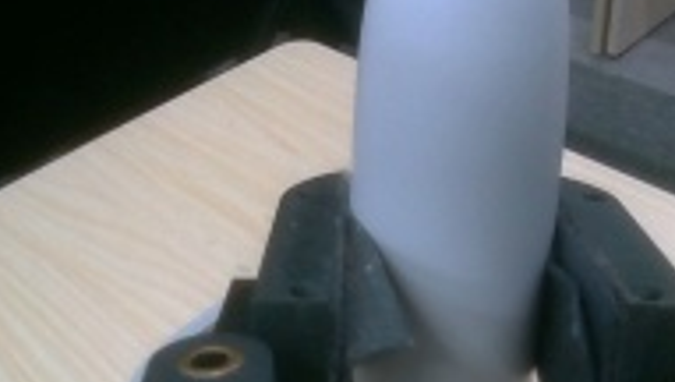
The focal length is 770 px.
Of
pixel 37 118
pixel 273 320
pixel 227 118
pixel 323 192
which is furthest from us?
pixel 37 118

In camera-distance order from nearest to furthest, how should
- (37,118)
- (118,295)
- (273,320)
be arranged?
1. (273,320)
2. (118,295)
3. (37,118)

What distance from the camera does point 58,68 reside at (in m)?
1.03

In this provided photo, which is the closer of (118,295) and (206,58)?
(118,295)

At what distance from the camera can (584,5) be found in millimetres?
2112

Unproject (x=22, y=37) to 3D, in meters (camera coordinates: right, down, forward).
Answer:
(-0.392, -0.192, 0.972)

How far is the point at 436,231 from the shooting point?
0.09 m

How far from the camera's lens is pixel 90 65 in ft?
3.51

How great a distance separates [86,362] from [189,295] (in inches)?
2.48

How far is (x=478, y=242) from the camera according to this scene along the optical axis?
0.09 meters

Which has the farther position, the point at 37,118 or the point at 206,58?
the point at 206,58

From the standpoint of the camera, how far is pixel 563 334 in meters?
0.09

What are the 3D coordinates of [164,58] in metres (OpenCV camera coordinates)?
(-0.262, -0.202, 1.181)

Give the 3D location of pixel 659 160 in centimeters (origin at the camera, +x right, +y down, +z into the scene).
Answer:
(70.1, -6.6, 164.3)

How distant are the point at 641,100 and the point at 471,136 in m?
1.81

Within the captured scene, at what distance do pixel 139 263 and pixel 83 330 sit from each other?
53mm

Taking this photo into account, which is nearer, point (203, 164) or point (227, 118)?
point (203, 164)

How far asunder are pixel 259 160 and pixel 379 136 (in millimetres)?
438

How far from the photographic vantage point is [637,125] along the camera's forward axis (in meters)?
1.69

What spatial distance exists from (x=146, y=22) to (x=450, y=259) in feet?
3.64

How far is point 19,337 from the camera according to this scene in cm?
41.6

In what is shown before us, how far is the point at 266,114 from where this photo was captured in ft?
1.85

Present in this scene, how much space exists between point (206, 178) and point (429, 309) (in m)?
0.43
